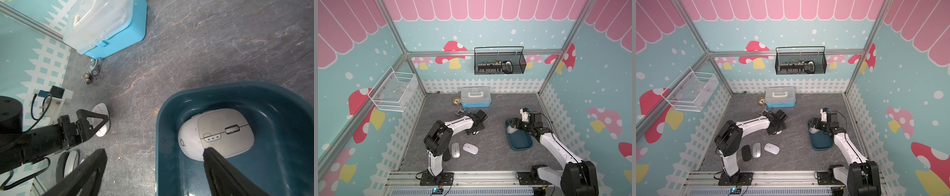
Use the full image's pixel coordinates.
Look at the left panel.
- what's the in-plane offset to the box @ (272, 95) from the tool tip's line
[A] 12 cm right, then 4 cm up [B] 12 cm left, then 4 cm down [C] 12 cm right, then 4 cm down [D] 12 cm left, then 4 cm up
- A
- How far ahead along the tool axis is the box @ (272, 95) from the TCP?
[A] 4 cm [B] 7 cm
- A
